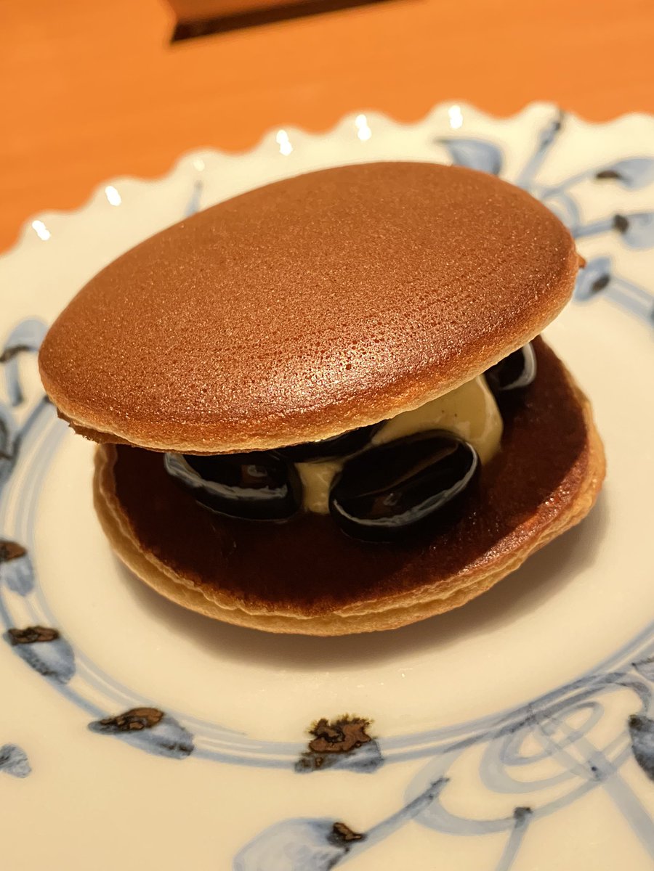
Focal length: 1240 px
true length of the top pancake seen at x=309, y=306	6.3 cm
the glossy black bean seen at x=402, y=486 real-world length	1.9 cm
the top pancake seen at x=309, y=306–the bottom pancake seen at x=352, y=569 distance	3.3 cm
